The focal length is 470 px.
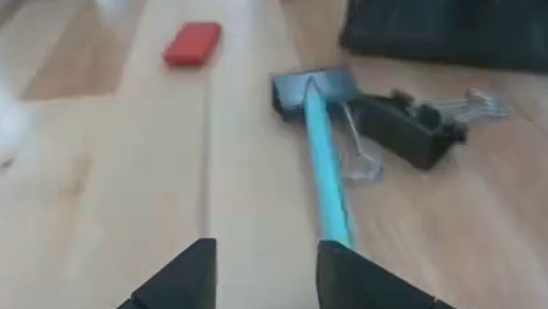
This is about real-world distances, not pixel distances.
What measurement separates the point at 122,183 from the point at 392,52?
0.141 metres

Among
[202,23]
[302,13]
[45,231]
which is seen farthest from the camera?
[302,13]

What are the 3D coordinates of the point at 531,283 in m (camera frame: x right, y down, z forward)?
(0.065, 0.033, 0.125)

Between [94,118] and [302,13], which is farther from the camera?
[302,13]

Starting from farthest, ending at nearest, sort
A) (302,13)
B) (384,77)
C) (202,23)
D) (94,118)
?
(302,13), (202,23), (384,77), (94,118)

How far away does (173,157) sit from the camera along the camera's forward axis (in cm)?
17.0

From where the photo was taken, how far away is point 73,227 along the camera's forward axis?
0.141 metres

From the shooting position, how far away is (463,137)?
0.163 metres

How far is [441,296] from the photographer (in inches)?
4.79

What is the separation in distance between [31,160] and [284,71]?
11.7 cm

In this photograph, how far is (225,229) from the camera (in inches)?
5.54

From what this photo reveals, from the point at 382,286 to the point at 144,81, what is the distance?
0.551 ft

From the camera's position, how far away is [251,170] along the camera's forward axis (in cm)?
16.4

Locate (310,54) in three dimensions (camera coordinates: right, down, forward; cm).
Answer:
(1.7, -4.9, 23.7)

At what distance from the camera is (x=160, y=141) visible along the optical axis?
178 millimetres

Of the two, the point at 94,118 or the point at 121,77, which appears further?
the point at 121,77

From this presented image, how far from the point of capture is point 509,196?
0.152 m

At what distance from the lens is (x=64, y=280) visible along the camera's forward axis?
124 mm

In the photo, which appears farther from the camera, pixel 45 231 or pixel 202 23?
pixel 202 23

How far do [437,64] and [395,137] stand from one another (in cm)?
7.4

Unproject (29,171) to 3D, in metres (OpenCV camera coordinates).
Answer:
(-0.089, 0.006, 0.164)

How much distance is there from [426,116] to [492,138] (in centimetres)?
2.9

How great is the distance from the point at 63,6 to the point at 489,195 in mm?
283
